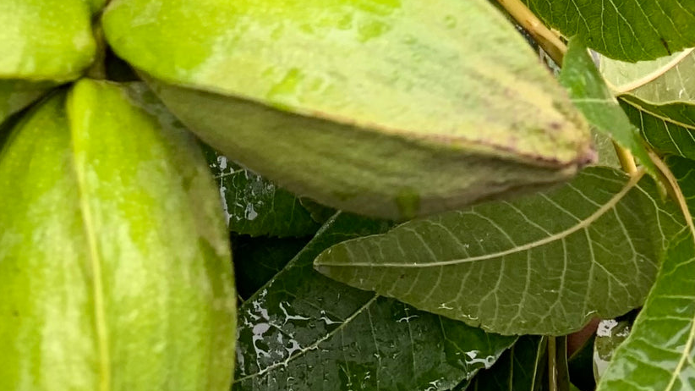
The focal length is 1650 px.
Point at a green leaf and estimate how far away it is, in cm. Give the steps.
Location: (522, 257)
Opposite edges: (321, 272), (673, 233)
Apparent size = √((673 − 321)² + (272 − 233)²) = 354 px
Real size ≈ 4.5 cm
Distance from the camera = focal length × real size ÷ apparent size = 1650 × 4.5 ÷ 354 = 21.0 cm
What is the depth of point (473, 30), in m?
0.148
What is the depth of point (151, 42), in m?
0.152
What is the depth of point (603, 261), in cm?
20.9
